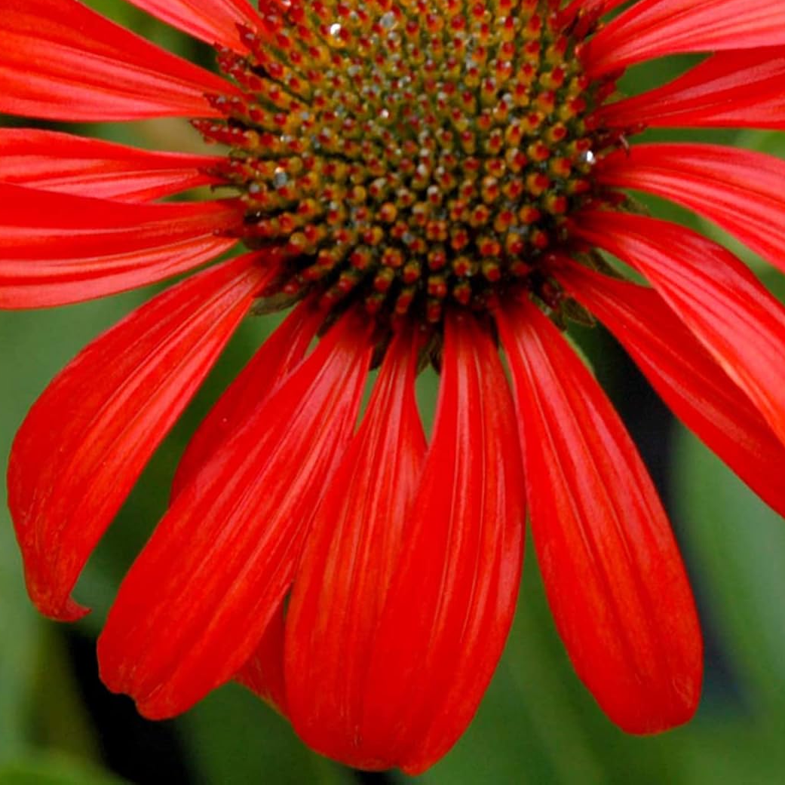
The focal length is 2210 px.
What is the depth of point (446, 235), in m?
0.199
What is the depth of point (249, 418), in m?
0.196
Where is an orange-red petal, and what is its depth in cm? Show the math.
Pixel: (599, 535)
Endpoints: (522, 298), (664, 728)
Size in the image = √((664 - 522)² + (728 - 298)²) = 453 px
Actual size ≈ 3.7 cm
Depth = focal length × actual size / size in the image = 2210 × 3.7 / 453 = 18.1 cm
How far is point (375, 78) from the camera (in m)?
0.207
